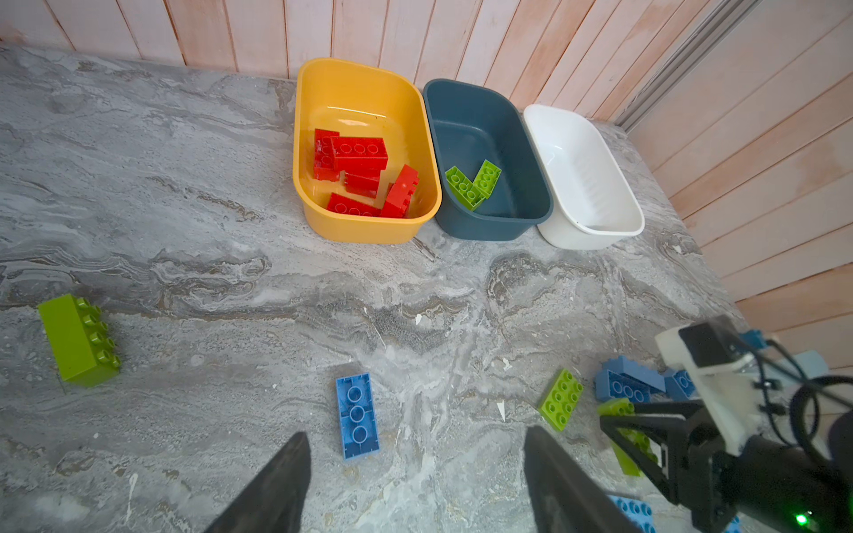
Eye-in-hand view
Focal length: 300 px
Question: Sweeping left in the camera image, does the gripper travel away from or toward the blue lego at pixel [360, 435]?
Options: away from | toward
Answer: toward

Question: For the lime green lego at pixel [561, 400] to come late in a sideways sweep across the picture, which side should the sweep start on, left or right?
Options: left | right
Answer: left

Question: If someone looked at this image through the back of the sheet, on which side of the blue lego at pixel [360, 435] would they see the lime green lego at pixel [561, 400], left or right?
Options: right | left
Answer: left

